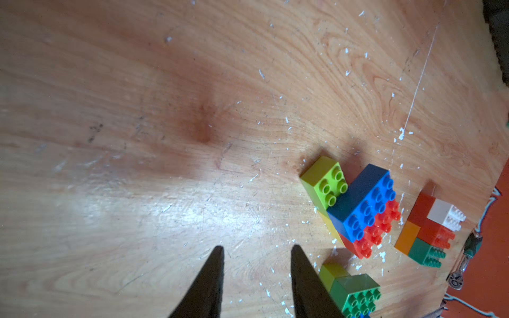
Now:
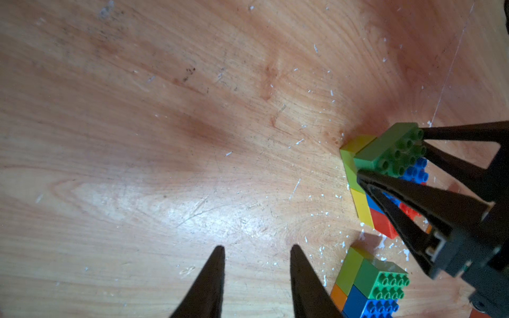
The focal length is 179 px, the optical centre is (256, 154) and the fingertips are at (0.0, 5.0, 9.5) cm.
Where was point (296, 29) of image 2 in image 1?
[233, 56]
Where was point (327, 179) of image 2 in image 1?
[290, 208]
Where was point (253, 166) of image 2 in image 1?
[200, 215]
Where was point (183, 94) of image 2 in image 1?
[91, 157]
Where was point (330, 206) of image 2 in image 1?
[297, 233]
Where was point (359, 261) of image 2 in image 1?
[330, 280]
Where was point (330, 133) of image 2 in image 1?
[290, 162]
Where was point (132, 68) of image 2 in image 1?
[10, 139]
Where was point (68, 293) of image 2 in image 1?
out of view
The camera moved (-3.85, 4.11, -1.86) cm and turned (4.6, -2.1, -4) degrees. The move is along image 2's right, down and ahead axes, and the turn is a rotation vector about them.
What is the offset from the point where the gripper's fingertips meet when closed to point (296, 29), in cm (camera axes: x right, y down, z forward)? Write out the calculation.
Same point in image 1: (233, 56)
Lens distortion: small
Corrected for the turn = (233, 56) rotated by (-4.6, 2.1, 4) degrees = (247, 73)
Shift in x = 247 - 296 = -49 px
Pixels from centre = 247 - 256 = -9 px
Depth = (focal length · move right - pixels from centre · move ahead) / shift = (179 · (-3.85) - (-9) · (-1.86)) / (-49) = (-689.15 - 16.74) / (-49) = -705.89 / (-49) = 14.4 cm
Right of the camera ≈ 3.2 cm
Down from the camera ≈ -9.5 cm
From the fingertips = (right, down, depth) - fingertips = (3.2, -9.5, 14.4) - (0.0, 5.0, 9.5) = (3.2, -14.5, 4.9) cm
Between the fingers? no
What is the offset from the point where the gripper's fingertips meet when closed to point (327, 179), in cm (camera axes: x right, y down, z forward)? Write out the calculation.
Same point in image 1: (290, 208)
Lens distortion: small
Corrected for the turn = (290, 208) rotated by (-4.6, 2.1, 4) degrees = (293, 227)
Shift in y = 227 - 179 = 48 px
Pixels from centre = 227 - 154 = 73 px
Depth = (focal length · move down - pixels from centre · move ahead) / shift = (179 · 4.11 - 73 · (-1.86)) / 48 = (735.69 - (-135.78)) / 48 = 871.47 / 48 = 18.2 cm
Right of the camera = (x - centre x) · depth / focal length = (327 - 256) · 18.2 / 179 = 7.2 cm
Down from the camera = (y - centre y) · depth / focal length = (179 - 154) · 18.2 / 179 = 2.5 cm
From the fingertips = (right, down, depth) - fingertips = (7.2, 2.5, 18.2) - (0.0, 5.0, 9.5) = (7.2, -2.5, 8.7) cm
Between the fingers? no
